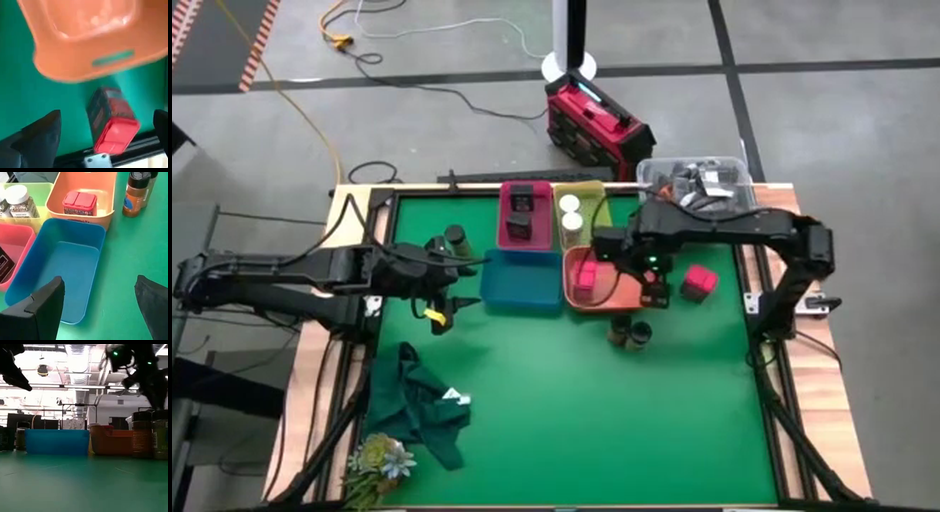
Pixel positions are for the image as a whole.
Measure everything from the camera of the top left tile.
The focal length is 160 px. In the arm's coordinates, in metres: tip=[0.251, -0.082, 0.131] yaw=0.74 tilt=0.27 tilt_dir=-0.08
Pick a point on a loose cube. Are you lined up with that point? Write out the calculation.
Loose cube: pixel (110, 120)
Going straight down, the gripper lands at: (90, 67)
Gap right in the image ≈ 0.019 m
Gap up in the image ≈ -0.061 m
Image right, in the arm's axes = (cos(yaw), sin(yaw)) = (cos(0.74), sin(0.74)) = (0.738, 0.674)
Image up, in the arm's axes = (-sin(yaw), cos(yaw)) = (-0.674, 0.738)
Move = gap right · image right + gap up · image up = 0.019 · (0.738, 0.674) + (-0.061) · (-0.674, 0.738) = (0.055, -0.032) m
Goal = tip + move = (0.251, -0.082) + (0.055, -0.032) = (0.306, -0.114) m
Length of the move = √(0.055² + (-0.032)²) = 0.064 m
Lined up (within 0.02 m)? 0.064 ≥ 0.02, so no
